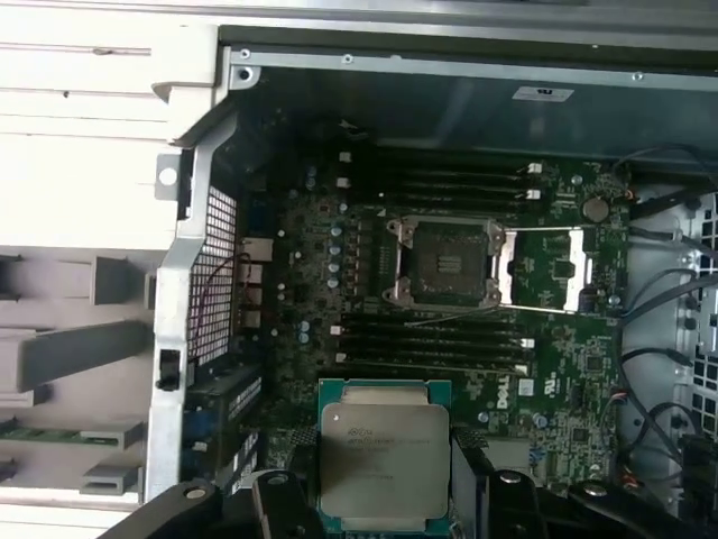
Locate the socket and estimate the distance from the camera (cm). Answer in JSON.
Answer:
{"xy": [443, 264], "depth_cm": 35.9}

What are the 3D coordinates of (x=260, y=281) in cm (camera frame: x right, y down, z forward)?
(-7.4, 0.5, 33.7)

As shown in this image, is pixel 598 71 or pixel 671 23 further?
pixel 671 23

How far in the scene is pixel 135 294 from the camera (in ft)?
1.238

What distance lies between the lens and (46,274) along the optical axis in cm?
37.9

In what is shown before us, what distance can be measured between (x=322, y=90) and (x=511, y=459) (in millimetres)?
304

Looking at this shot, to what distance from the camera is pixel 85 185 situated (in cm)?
38.6

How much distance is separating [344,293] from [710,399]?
0.297 m

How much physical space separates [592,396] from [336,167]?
10.99 inches

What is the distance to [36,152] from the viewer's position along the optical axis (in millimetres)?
388

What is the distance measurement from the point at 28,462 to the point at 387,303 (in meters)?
0.337

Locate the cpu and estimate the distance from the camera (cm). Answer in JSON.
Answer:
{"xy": [384, 465], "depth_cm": 14.3}

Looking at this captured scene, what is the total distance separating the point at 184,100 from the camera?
216 millimetres

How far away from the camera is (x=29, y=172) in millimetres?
387

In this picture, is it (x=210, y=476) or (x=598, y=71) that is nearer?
(x=598, y=71)

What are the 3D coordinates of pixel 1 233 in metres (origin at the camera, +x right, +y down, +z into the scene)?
(-0.315, -0.037, 0.387)

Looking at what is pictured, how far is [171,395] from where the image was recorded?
212mm

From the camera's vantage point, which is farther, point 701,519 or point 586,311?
point 586,311

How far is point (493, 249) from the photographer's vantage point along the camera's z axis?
1.170 feet
